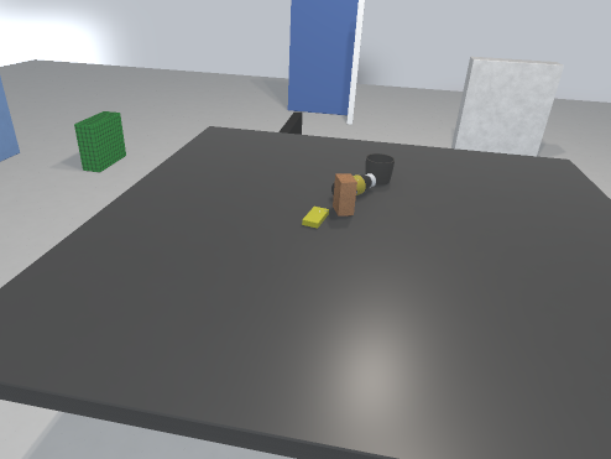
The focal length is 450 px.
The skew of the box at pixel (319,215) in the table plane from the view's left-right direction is 69 degrees.
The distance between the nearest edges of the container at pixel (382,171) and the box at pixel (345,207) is 0.14 m.
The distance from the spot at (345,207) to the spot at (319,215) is 0.06 m.
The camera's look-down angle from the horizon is 29 degrees.
